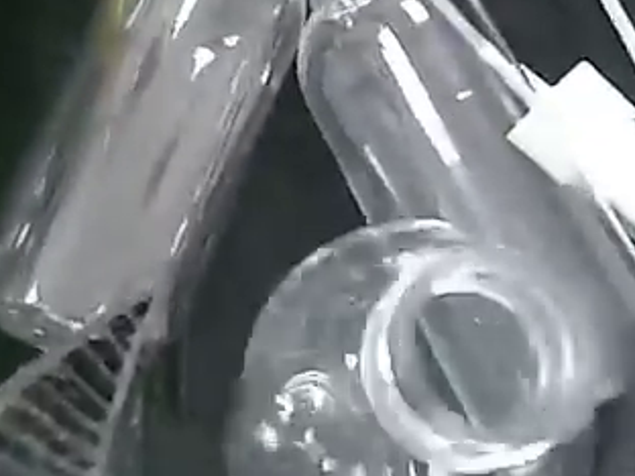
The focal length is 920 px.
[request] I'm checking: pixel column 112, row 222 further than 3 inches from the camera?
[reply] yes
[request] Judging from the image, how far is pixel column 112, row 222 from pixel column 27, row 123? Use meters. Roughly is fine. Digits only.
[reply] 0.05
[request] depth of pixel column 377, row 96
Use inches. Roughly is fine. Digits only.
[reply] 7
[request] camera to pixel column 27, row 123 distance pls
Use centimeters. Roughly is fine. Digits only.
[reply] 19
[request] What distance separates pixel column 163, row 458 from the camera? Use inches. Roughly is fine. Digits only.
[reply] 7
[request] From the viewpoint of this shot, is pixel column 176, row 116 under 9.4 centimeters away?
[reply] no
